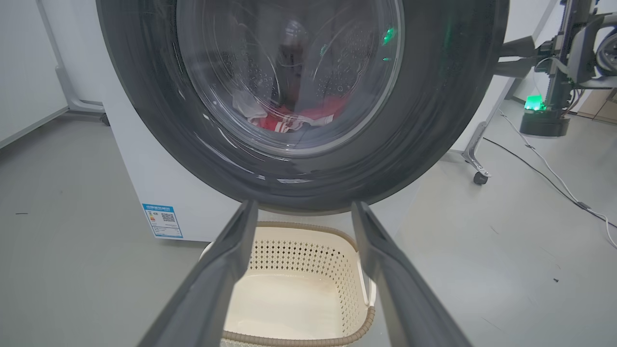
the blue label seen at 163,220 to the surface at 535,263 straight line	1071 mm
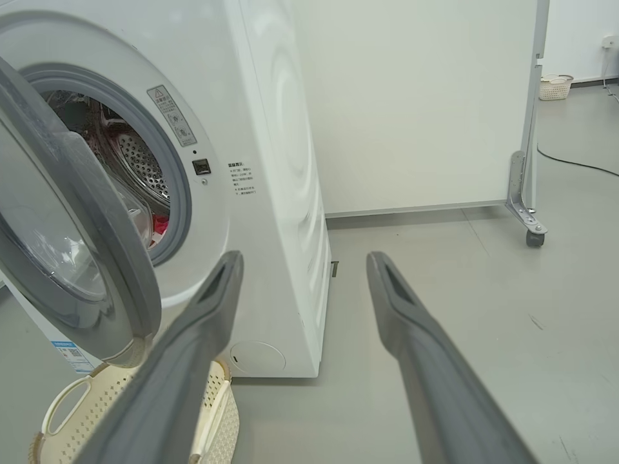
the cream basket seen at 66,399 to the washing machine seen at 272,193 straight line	512 mm
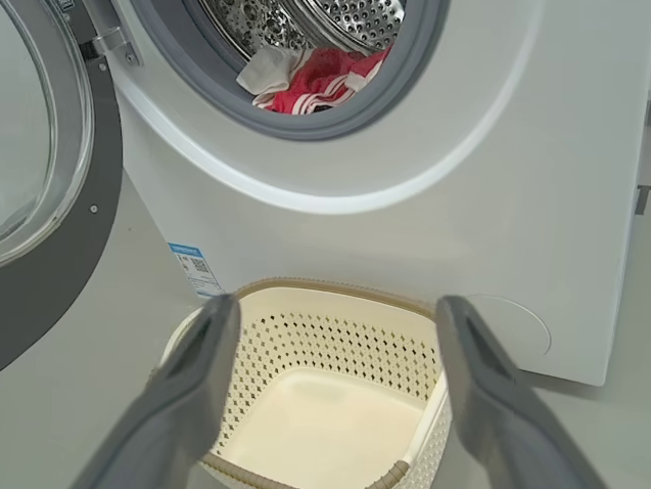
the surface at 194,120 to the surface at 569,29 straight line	390 mm
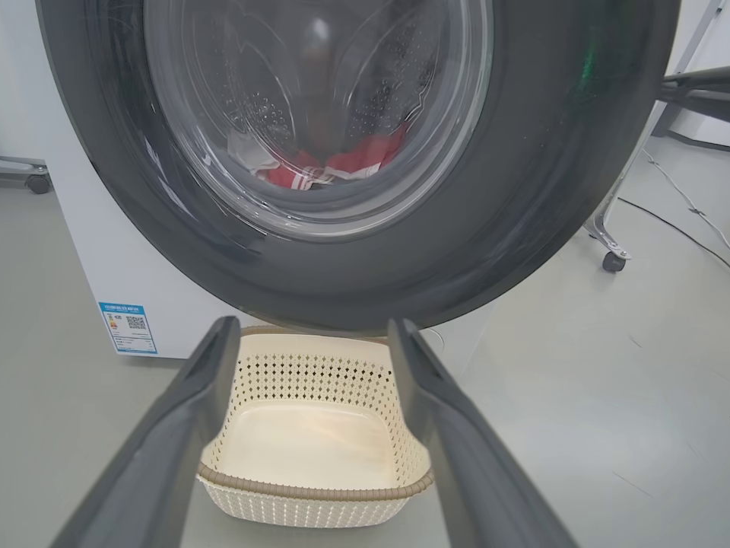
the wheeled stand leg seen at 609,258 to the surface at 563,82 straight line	1076 mm
